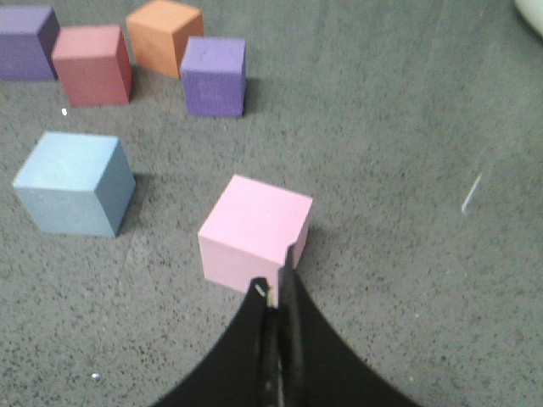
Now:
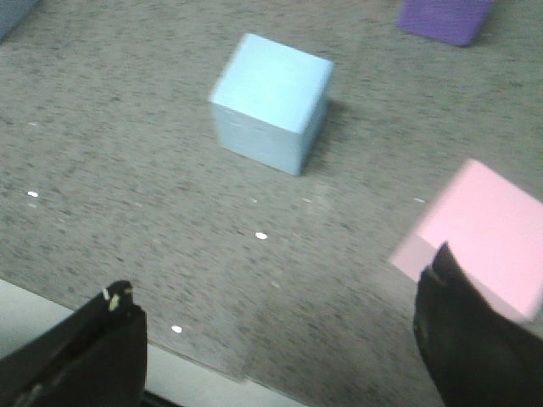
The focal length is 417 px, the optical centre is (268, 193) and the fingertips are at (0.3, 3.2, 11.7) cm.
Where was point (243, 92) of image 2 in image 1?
[44, 173]
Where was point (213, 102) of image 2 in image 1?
[18, 187]
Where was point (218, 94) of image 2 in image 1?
[21, 180]
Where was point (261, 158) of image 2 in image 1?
[78, 229]
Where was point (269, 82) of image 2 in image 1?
[65, 161]
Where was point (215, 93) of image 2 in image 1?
[19, 179]
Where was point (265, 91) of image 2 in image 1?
[63, 168]
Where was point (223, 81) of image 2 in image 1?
[25, 169]
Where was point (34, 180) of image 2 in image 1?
out of view
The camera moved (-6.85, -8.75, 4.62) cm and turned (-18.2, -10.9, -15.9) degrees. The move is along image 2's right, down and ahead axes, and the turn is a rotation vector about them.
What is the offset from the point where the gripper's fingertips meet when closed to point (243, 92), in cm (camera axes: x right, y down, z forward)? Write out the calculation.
Match in image 1: (44, 173)
Lens distortion: small
Corrected for the turn = (44, 173) rotated by (18.2, 10.9, 15.9) degrees = (155, -10)
Disparity in y = -10 - 92 = -102 px
Pixels from centre = -10 - 193 = -203 px
Depth = (focal length * move down - pixels from centre * move ahead) / disparity = (417 * (-8.75) - (-203) * 4.62) / (-102) = (-3648.75 - (-937.86)) / (-102) = -2710.89 / (-102) = 26.6 cm
Right of the camera = (x - centre x) * depth / focal length = (243 - 268) * 26.6 / 417 = -1.6 cm
Down from the camera = (y - centre y) * depth / focal length = (92 - 193) * 26.6 / 417 = -6.4 cm
Offset = (right, down, depth) - fingertips = (-1.6, -6.4, 26.6) - (0.3, 3.2, 11.7) = (-1.9, -9.6, 14.9) cm
Would closing now pinch that exact spot? no
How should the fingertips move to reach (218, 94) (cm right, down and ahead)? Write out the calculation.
Match in image 1: (21, 180)
Lens distortion: small
Corrected for the turn = (21, 180) rotated by (18.2, 10.9, 15.9) degrees = (133, -8)
Disparity in y = -8 - 94 = -102 px
Pixels from centre = -8 - 193 = -201 px
Depth = (focal length * move down - pixels from centre * move ahead) / disparity = (417 * (-8.75) - (-201) * 4.62) / (-102) = (-3648.75 - (-928.62)) / (-102) = -2720.13 / (-102) = 26.7 cm
Right of the camera = (x - centre x) * depth / focal length = (218 - 268) * 26.7 / 417 = -3.2 cm
Down from the camera = (y - centre y) * depth / focal length = (94 - 193) * 26.7 / 417 = -6.3 cm
Offset = (right, down, depth) - fingertips = (-3.2, -6.3, 26.7) - (0.3, 3.2, 11.7) = (-3.5, -9.5, 15.0) cm
Would closing now pinch that exact spot? no
